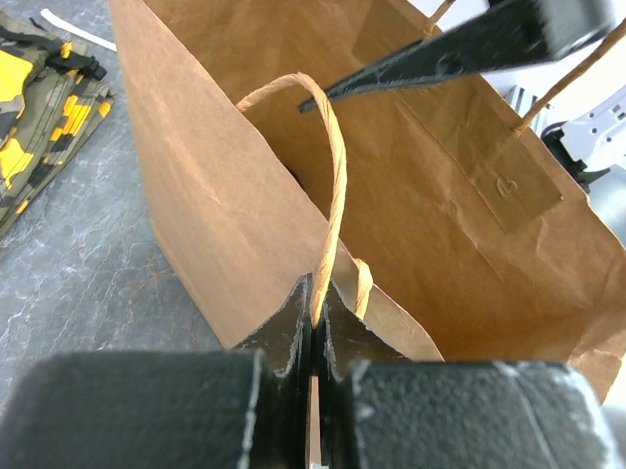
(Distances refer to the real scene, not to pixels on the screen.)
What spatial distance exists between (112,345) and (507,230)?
36.0cm

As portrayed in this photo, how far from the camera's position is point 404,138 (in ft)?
0.862

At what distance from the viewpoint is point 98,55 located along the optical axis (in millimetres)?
521

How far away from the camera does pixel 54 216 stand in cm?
41.6

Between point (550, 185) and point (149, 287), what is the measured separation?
37.1 centimetres

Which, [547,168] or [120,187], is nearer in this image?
[547,168]

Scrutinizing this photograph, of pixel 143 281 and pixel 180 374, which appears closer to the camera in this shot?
pixel 180 374

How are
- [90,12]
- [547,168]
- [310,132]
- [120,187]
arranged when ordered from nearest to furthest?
[547,168] → [310,132] → [120,187] → [90,12]

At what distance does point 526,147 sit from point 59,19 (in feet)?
1.983

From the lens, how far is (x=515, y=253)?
0.789 feet

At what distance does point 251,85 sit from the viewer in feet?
0.980

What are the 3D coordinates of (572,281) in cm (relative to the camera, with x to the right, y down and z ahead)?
(15.0, 2.7, 22.2)

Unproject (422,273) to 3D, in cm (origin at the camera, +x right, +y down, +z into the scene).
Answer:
(8.5, 3.0, 30.4)

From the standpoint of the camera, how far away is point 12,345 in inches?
14.05

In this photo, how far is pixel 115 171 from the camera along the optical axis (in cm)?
45.6

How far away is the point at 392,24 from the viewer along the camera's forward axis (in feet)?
0.719

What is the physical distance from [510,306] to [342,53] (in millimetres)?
200

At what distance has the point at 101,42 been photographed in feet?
1.740

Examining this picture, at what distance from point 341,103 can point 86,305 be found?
0.312 meters

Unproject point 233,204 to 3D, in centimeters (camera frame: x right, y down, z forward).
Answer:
(-3.5, -1.3, 17.3)

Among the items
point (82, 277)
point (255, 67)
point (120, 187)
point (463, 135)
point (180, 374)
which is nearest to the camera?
point (180, 374)

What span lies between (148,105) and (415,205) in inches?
7.23

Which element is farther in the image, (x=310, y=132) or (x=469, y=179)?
(x=310, y=132)
